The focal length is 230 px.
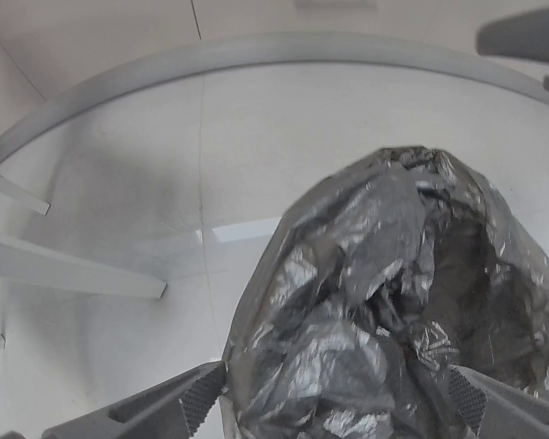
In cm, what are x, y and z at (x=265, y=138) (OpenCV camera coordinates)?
(-1.9, -15.2, 44.1)

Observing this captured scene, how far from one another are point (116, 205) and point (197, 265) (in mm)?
211

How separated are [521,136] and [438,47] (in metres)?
0.364

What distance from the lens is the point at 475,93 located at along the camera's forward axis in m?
0.491

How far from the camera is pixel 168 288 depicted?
35.4 centimetres

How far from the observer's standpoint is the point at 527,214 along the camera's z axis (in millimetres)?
346

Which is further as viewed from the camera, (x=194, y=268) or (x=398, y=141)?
(x=398, y=141)

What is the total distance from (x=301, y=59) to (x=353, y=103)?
7.37 inches

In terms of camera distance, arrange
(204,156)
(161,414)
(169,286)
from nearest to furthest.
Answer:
(161,414) < (169,286) < (204,156)

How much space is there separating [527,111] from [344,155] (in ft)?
2.507

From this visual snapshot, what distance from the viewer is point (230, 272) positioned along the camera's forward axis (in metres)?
0.355

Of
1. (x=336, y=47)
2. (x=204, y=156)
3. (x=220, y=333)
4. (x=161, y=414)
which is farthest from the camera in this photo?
(x=336, y=47)

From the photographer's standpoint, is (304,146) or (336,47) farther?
(336,47)

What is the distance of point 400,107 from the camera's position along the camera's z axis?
0.460 m

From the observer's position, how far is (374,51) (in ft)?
1.585

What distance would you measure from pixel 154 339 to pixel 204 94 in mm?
484

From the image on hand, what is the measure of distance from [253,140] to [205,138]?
9.4 cm

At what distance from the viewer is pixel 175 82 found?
529 millimetres

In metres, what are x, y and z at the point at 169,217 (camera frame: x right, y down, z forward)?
(-0.180, -0.006, 0.398)

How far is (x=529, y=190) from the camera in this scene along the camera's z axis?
0.368 m

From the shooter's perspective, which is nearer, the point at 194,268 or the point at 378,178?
the point at 378,178

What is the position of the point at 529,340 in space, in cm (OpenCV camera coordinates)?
(17.3, 8.0, 8.6)

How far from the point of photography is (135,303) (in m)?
0.349
